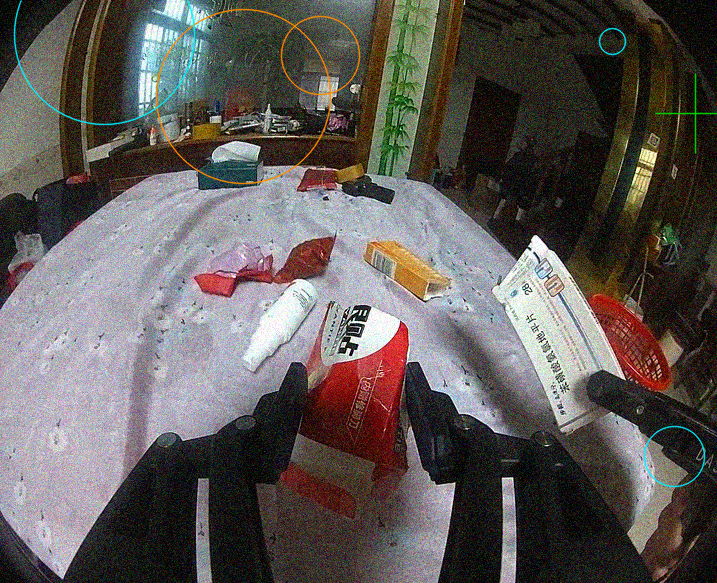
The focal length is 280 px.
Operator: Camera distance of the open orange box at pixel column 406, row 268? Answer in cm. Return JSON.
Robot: {"result_cm": 29.8}
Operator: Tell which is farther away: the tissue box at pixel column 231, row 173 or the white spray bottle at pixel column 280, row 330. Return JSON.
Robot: {"result": "tissue box"}
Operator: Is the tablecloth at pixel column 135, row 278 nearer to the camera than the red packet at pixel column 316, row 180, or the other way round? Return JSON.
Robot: {"result": "tablecloth"}
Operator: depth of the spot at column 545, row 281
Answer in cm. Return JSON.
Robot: {"result_cm": 14.6}
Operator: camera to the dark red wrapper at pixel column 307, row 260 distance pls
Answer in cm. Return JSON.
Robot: {"result_cm": 28.3}
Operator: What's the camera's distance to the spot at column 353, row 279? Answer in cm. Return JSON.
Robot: {"result_cm": 31.9}
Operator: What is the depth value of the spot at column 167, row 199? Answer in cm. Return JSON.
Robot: {"result_cm": 47.3}
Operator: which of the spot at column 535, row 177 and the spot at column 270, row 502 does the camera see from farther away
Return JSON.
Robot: {"result": "spot at column 535, row 177"}
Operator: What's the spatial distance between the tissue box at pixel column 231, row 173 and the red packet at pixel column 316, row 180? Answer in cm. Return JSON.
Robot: {"result_cm": 19.8}
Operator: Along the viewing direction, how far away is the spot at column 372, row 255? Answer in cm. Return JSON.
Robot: {"result_cm": 33.6}
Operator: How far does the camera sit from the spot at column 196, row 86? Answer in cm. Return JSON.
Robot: {"result_cm": 73.8}
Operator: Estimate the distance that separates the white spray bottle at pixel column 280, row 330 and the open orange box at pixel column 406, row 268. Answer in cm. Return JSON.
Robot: {"result_cm": 15.3}
